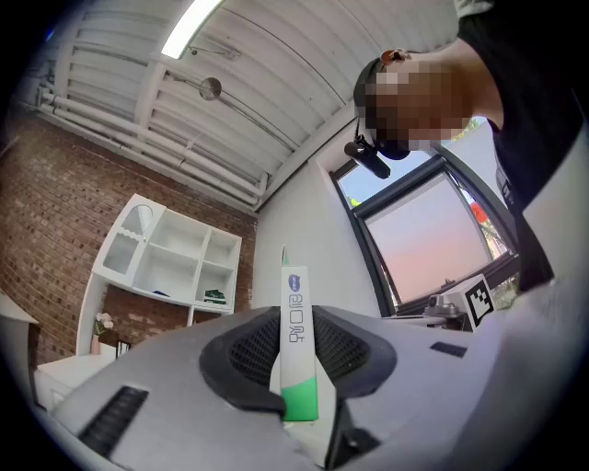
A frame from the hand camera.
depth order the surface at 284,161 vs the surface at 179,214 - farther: The surface at 284,161
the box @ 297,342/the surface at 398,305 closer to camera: The box @ 297,342
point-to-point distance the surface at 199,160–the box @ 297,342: 1.78 m
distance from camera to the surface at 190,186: 1.50 m
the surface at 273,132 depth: 1.48 m
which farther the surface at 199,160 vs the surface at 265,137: The surface at 265,137
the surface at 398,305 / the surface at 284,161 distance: 2.01 m
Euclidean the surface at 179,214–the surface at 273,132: 1.40 m
